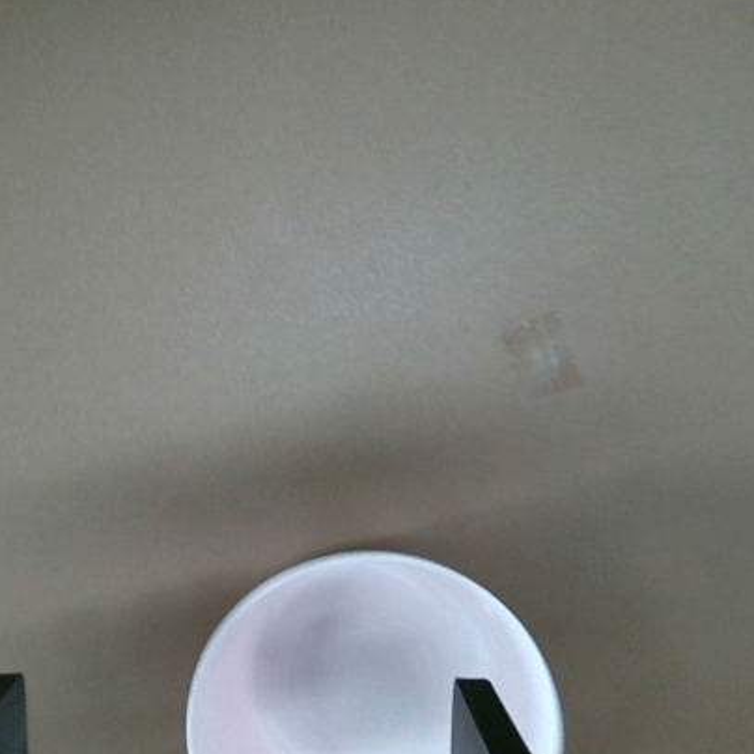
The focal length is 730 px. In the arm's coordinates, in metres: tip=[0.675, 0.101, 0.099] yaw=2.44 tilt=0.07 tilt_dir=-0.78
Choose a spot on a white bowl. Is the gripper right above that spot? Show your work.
White bowl: pixel (321, 685)
Where the gripper would land: (273, 586)
Gap right in the image: about 0.014 m
Gap up in the image: about -0.049 m
Image right, in the arm's axes = (cos(yaw), sin(yaw)) = (cos(2.44), sin(2.44)) = (-0.764, 0.645)
Image up, in the arm's axes = (-sin(yaw), cos(yaw)) = (-0.645, -0.764)
Move = gap right * image right + gap up * image up = 0.014 * (-0.764, 0.645) + (-0.049) * (-0.645, -0.764) = (0.021, 0.046) m
New position = tip + move = (0.675, 0.101) + (0.021, 0.046) = (0.696, 0.147) m
Length of the move = sqrt(0.021^2 + 0.046^2) = 0.051 m
Lined up (within 0.02 m)? 0.051 >= 0.02, so no
